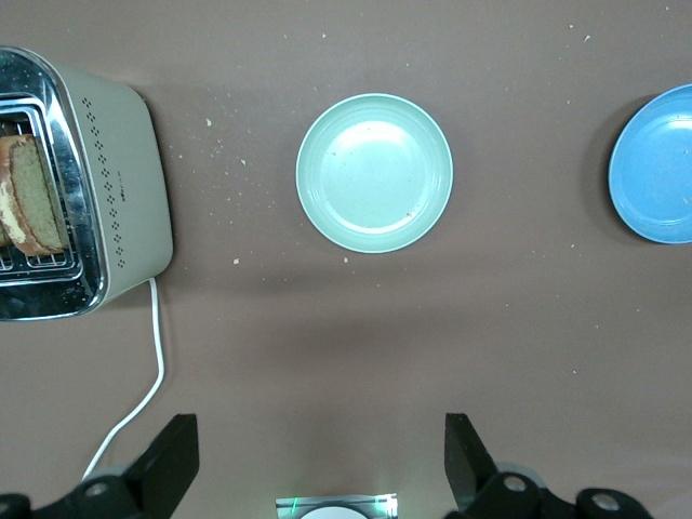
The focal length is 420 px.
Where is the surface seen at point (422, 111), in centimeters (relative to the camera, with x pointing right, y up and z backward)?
(8.9, 18.5, -51.0)

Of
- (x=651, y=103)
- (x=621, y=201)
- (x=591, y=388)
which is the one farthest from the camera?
(x=591, y=388)

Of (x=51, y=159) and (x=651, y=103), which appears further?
(x=651, y=103)

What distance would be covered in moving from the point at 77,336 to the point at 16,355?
9.8cm

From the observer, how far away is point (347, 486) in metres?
0.67

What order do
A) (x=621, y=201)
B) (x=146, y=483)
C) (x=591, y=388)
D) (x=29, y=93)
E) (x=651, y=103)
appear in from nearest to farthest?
(x=146, y=483) < (x=29, y=93) < (x=651, y=103) < (x=621, y=201) < (x=591, y=388)

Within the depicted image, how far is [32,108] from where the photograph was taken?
1.192 feet

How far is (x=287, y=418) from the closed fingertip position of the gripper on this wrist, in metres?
0.51

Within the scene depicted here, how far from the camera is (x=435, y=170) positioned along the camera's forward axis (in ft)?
1.76

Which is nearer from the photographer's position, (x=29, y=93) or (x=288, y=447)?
(x=29, y=93)

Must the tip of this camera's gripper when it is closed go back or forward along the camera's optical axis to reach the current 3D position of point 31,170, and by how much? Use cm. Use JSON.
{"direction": "forward", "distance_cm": 19.4}

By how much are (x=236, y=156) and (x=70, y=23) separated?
0.25 meters

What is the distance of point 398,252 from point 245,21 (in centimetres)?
34.9

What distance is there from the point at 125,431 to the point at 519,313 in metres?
0.62

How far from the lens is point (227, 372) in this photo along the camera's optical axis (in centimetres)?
61.9

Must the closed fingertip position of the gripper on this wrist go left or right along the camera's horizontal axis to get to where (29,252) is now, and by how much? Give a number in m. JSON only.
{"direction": "left", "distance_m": 0.270}

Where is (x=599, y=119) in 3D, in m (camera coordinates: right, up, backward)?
(0.322, 0.186, -0.535)

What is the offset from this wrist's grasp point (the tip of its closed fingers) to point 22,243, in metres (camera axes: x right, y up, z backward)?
(-0.268, 0.079, -0.189)

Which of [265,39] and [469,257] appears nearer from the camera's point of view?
[265,39]

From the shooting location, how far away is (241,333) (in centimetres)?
60.4

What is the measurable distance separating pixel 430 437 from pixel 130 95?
62.3cm

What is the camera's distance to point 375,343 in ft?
1.99

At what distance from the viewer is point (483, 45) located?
516 millimetres

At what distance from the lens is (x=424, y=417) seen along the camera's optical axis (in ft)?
2.08

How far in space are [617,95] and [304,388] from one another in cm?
58.0

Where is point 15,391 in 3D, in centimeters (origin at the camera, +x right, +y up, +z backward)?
(-50.3, -19.3, -62.6)

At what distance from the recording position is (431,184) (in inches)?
21.41
